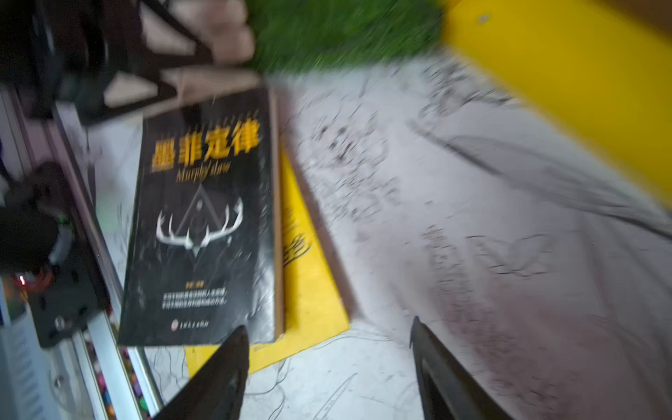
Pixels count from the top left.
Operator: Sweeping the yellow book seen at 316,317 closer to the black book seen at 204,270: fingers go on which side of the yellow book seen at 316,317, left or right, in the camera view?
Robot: Right.
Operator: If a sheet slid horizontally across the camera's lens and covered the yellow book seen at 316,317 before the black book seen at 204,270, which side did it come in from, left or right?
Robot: Right.
